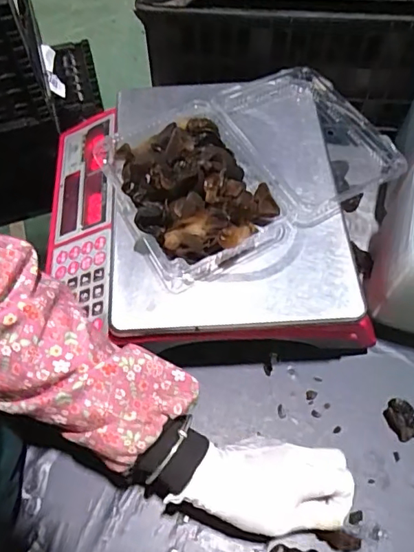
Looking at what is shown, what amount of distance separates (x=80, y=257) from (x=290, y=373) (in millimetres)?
248

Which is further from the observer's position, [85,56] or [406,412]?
[85,56]

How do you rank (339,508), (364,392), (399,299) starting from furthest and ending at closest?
(364,392), (399,299), (339,508)

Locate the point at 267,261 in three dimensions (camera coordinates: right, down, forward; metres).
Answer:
(0.055, -0.014, 0.462)

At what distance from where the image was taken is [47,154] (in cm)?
77.1

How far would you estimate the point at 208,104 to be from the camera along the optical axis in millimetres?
511

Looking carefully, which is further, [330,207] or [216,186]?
[330,207]

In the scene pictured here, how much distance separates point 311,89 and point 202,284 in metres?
0.266

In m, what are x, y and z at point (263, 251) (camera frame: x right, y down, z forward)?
(0.052, -0.023, 0.465)

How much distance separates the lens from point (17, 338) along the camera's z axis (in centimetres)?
34.8

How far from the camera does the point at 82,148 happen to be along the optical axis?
0.605m

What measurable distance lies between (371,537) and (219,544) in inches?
5.13

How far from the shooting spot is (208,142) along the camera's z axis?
0.482 metres

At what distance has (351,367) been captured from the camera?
1.742 ft

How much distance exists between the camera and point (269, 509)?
1.293 ft

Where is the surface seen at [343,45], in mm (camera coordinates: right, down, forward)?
(150, -253, 541)

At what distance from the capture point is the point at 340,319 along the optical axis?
44.0cm

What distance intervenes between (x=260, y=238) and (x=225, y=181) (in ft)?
0.203

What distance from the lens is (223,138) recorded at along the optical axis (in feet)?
1.616

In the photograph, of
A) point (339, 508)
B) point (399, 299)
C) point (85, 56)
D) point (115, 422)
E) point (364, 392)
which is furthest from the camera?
point (85, 56)

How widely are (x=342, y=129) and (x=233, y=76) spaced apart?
0.145m

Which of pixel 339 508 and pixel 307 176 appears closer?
pixel 339 508

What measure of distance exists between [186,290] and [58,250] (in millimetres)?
176
